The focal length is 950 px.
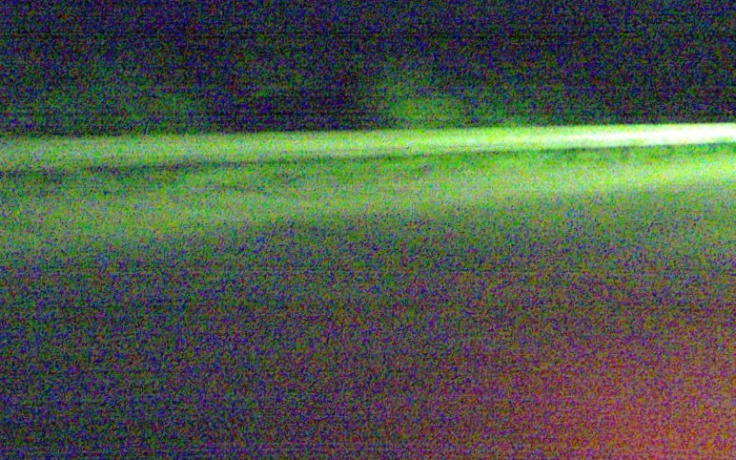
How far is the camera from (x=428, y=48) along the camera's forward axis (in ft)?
70.6

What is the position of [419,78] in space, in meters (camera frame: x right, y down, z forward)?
(1.11, -3.18, 20.63)

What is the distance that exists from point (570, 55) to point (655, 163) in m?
5.70

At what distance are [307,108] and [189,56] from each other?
2732mm

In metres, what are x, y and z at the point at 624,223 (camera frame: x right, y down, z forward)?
(2.89, -0.08, 10.98)

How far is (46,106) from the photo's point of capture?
49.2ft

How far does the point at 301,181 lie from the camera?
15.1 metres

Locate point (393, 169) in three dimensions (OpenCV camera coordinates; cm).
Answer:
(47, -112, 1794)

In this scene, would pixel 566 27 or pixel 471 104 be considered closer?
pixel 471 104

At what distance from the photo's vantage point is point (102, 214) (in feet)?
35.8

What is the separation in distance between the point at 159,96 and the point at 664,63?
637 inches

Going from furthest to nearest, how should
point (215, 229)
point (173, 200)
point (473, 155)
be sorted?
point (473, 155) → point (173, 200) → point (215, 229)

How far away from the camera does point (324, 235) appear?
31.9 feet

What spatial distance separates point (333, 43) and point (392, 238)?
11.0 meters

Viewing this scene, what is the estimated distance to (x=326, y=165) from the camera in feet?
59.5

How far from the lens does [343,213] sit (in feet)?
37.1

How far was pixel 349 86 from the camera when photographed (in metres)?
19.8

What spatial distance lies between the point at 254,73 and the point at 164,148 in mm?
4836

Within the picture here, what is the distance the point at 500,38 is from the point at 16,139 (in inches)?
587

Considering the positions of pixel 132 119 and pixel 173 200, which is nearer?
pixel 173 200

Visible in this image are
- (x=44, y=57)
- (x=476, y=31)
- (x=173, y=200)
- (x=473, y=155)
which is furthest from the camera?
(x=476, y=31)

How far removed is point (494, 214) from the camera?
37.8 ft
